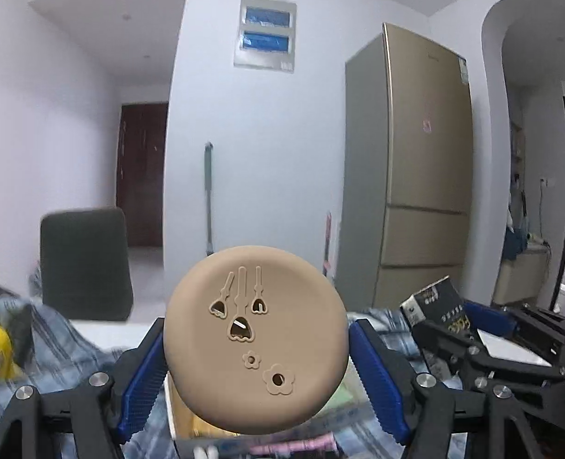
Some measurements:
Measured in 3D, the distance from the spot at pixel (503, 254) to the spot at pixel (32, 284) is 3.46 m.
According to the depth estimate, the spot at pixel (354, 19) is 1.40 m from the camera.
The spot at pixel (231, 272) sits 0.11 m from the camera.
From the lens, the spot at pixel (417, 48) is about 0.99 m away.
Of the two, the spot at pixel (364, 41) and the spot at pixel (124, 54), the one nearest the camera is the spot at pixel (364, 41).
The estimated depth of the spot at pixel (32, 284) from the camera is 1.59 m.
